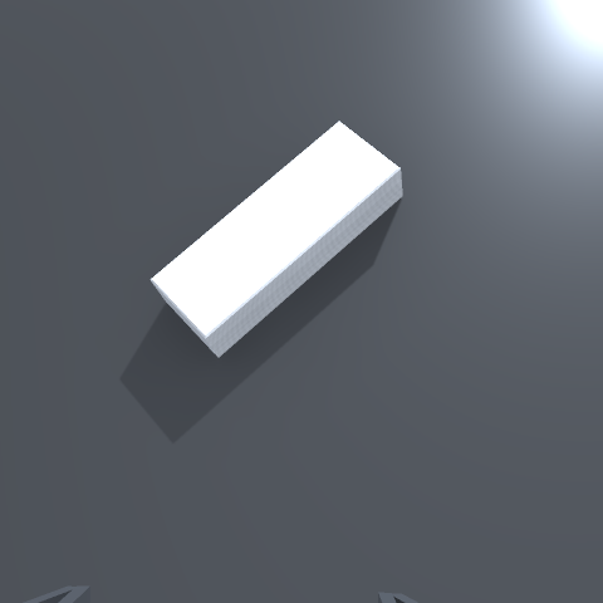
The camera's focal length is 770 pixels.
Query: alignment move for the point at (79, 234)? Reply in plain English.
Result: Before approaching the point at (79, 234), the arm must first move 3 in to the left and 3 in up.
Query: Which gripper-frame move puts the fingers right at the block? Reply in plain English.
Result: To bring the fingertips to the block, the gripper must move 0 in to the right, 2 in up and 6 in forward.
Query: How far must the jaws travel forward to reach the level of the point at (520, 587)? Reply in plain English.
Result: Along where the gripper points, the separation between its tips and the point at (520, 587) is 4 in.
